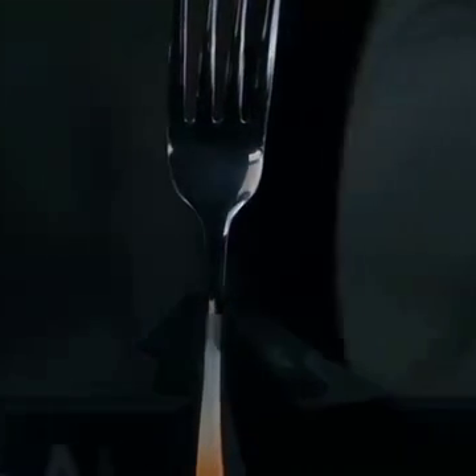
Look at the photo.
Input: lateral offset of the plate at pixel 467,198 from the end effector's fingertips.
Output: right 15 cm
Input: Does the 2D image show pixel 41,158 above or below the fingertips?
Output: above
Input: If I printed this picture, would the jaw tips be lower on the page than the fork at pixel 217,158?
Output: yes
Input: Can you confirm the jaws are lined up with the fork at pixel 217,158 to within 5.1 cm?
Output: yes
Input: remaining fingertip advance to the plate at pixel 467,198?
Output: about 14 cm
